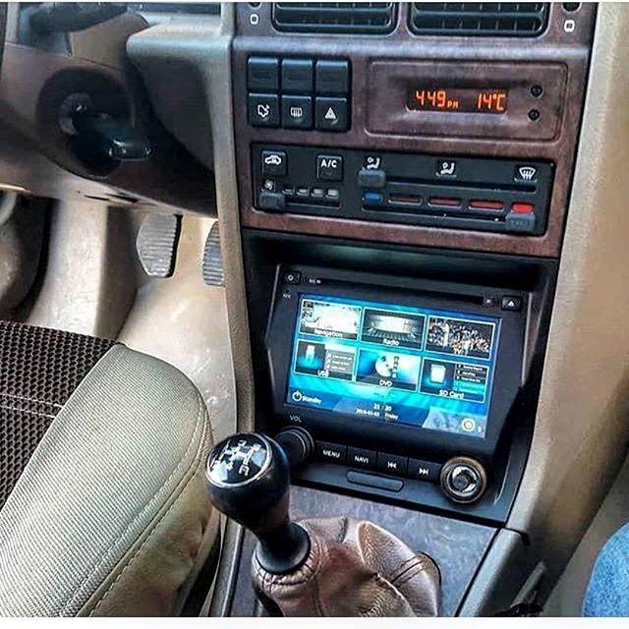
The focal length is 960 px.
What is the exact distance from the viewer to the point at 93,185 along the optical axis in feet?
3.66

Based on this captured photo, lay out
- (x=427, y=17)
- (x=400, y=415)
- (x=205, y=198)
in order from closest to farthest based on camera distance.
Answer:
(x=427, y=17)
(x=400, y=415)
(x=205, y=198)

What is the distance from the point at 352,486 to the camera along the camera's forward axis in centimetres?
100

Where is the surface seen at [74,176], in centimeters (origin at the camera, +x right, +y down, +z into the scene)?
(-27, -15, 107)

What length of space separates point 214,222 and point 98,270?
23 centimetres

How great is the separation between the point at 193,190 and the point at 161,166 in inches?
3.2

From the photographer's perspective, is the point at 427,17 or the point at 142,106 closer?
the point at 427,17

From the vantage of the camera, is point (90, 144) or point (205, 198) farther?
point (205, 198)

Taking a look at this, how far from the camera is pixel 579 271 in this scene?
854 mm

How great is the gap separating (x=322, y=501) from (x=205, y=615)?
17 cm

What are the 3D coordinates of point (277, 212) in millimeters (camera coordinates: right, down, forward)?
(-37, -101, 955)

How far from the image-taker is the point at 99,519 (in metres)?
0.73

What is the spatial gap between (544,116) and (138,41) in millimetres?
414

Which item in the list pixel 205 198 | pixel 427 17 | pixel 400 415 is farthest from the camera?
pixel 205 198

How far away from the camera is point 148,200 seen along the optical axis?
3.87ft

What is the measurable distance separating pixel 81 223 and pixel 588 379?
37.1 inches

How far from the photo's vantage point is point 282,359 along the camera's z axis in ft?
3.35

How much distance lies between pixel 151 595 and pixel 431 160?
446mm

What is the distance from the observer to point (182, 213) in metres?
1.35

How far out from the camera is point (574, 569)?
122 cm

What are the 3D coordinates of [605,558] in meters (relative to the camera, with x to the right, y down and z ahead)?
(0.23, 0.20, 0.77)

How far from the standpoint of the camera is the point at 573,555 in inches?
47.3

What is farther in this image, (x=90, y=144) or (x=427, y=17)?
(x=90, y=144)
